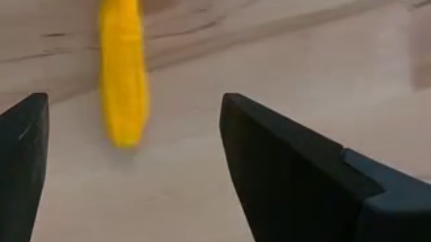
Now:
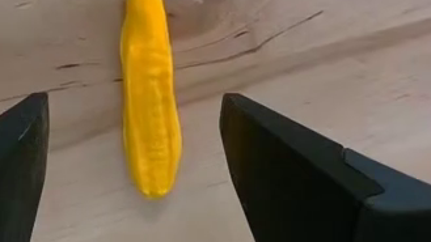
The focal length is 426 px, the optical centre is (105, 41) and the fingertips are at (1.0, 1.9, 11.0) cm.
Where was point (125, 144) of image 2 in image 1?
[101, 102]
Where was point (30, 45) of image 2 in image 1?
[20, 16]
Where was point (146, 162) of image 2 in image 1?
[118, 117]
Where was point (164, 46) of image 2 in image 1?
[135, 21]
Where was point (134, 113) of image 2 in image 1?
[109, 76]
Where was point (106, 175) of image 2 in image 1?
[84, 129]
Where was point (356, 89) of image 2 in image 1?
[298, 60]
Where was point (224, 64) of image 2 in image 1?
[187, 36]
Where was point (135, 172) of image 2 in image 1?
[109, 125]
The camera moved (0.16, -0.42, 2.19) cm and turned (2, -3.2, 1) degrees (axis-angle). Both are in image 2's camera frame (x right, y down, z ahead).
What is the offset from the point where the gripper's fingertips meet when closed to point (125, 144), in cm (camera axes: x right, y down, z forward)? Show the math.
In image 1: (101, 102)
Lens distortion: small
Without the rotation = (101, 102) rotated by (-2, 3.2, -1) degrees = (126, 117)
Disparity in y = 117 − 144 = -27 px
Pixels from centre = 117 − 41 = 76 px
Depth = (focal length × move down − pixels from centre × move ahead) ÷ disparity = (426 × (-0.42) − 76 × 2.19) ÷ (-27) = (-178.92 − 166.44) ÷ (-27) = -345.36 ÷ (-27) = 12.8 cm
Right of the camera = (x − centre x) × depth ÷ focal length = (125 − 105) × 12.8 ÷ 426 = 0.6 cm
Down from the camera = (y − centre y) × depth ÷ focal length = (144 − 41) × 12.8 ÷ 426 = 3.1 cm
From the fingertips = (right, down, depth) − fingertips = (0.6, 3.1, 12.8) − (1.0, 1.9, 11.0) = (-0.4, 1.2, 1.8) cm
Would closing now pinch that exact spot? maybe
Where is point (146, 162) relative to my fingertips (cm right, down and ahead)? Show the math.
In image 1: (118, 117)
Lens distortion: small
Without the rotation = (118, 117) rotated by (-2, 3.2, -1) degrees = (144, 132)
Disparity in y = 132 − 162 = -30 px
Pixels from centre = 132 − 41 = 91 px
Depth = (focal length × move down − pixels from centre × move ahead) ÷ disparity = (426 × (-0.42) − 91 × 2.19) ÷ (-30) = (-178.92 − 199.29) ÷ (-30) = -378.21 ÷ (-30) = 12.6 cm
Right of the camera = (x − centre x) × depth ÷ focal length = (146 − 105) × 12.6 ÷ 426 = 1.2 cm
Down from the camera = (y − centre y) × depth ÷ focal length = (162 − 41) × 12.6 ÷ 426 = 3.6 cm
From the fingertips = (right, down, depth) − fingertips = (1.2, 3.6, 12.6) − (1.0, 1.9, 11.0) = (0.2, 1.7, 1.6) cm
Would closing now pinch that exact spot? no
